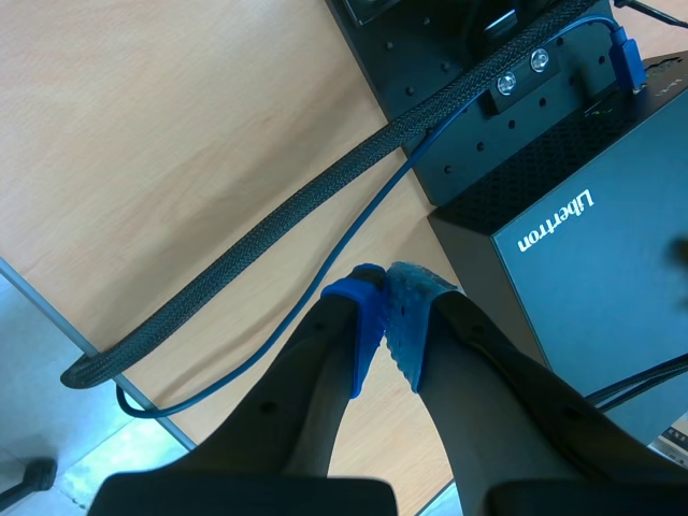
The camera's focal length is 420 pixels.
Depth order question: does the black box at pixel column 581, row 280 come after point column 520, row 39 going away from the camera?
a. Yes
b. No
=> a
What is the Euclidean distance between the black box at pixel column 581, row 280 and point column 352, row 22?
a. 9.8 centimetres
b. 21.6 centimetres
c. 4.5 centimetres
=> b
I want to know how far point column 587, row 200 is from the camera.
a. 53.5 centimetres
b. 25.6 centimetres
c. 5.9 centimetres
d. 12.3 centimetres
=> b
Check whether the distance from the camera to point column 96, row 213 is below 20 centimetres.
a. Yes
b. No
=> b
